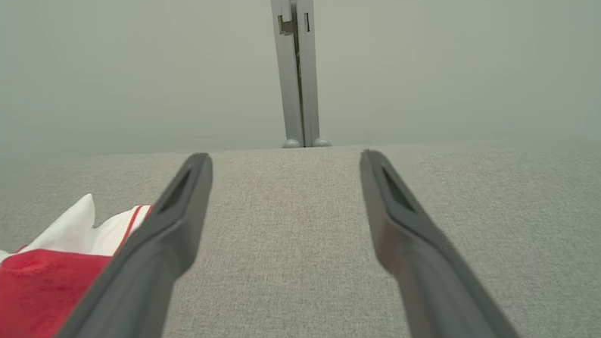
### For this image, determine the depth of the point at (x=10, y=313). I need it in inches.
Roughly 7.9 inches

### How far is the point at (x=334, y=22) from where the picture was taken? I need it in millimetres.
Roughly 685 millimetres

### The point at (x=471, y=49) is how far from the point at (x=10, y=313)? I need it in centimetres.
Roughly 74.6 centimetres

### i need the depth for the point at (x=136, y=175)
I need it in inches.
Roughly 18.2 inches

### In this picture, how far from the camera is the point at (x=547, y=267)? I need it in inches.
Roughly 11.7 inches

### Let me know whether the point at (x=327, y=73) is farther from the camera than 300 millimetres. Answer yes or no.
Yes

